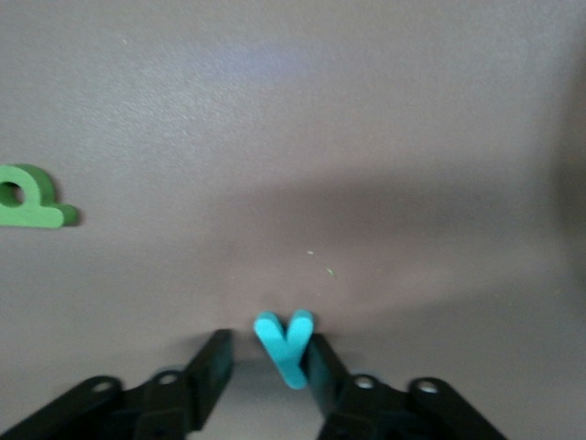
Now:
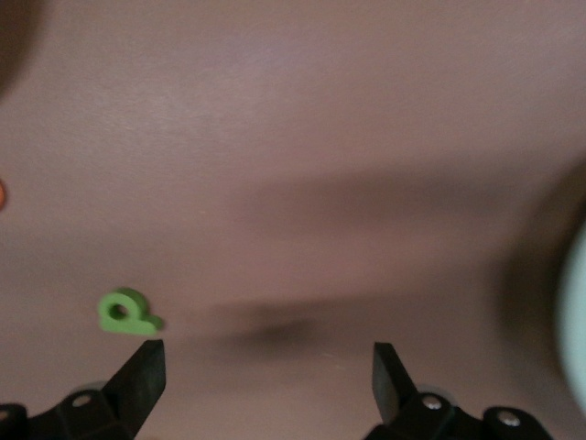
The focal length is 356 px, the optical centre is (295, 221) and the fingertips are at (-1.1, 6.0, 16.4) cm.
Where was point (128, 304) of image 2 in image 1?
[26, 183]
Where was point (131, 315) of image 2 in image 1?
[29, 199]
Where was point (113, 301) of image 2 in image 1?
[3, 178]
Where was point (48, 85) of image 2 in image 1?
out of view
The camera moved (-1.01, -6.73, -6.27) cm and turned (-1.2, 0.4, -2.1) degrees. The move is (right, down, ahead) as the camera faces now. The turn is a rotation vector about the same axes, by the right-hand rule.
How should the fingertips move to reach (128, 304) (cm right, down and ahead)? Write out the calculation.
Same point in image 1: (26, 183)
Lens distortion: small
Corrected for the turn = (26, 183) rotated by (1.2, -0.4, 2.1) degrees = (23, 165)
Parallax in y = 165 − 304 = -139 px
Pixels from centre = 165 − 221 = -56 px
Depth = (focal length × move down − pixels from centre × move ahead) / parallax = (356 × (-6.73) − (-56) × (-6.27)) / (-139) = (-2395.88 − 351.12) / (-139) = -2747 / (-139) = 19.8 cm
Right of the camera = (x − centre x) × depth / focal length = (128 − 295) × 19.8 / 356 = -9.3 cm
Down from the camera = (y − centre y) × depth / focal length = (304 − 221) × 19.8 / 356 = 4.6 cm
Offset = (right, down, depth) − fingertips = (-9.3, 4.6, 19.8) − (-1.1, 6.0, 16.4) = (-8.2, -1.4, 3.4) cm
Would the fingertips close on that exact spot? no
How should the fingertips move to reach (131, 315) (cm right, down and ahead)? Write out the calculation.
Same point in image 1: (29, 199)
Lens distortion: small
Corrected for the turn = (29, 199) rotated by (1.2, -0.4, 2.1) degrees = (26, 182)
Parallax in y = 182 − 315 = -133 px
Pixels from centre = 182 − 221 = -39 px
Depth = (focal length × move down − pixels from centre × move ahead) / parallax = (356 × (-6.73) − (-39) × (-6.27)) / (-133) = (-2395.88 − 244.53) / (-133) = -2640.41 / (-133) = 19.9 cm
Right of the camera = (x − centre x) × depth / focal length = (131 − 295) × 19.9 / 356 = -9.2 cm
Down from the camera = (y − centre y) × depth / focal length = (315 − 221) × 19.9 / 356 = 5.3 cm
Offset = (right, down, depth) − fingertips = (-9.2, 5.3, 19.9) − (-1.1, 6.0, 16.4) = (-8.1, -0.7, 3.5) cm
Would the fingertips close on that exact spot? no
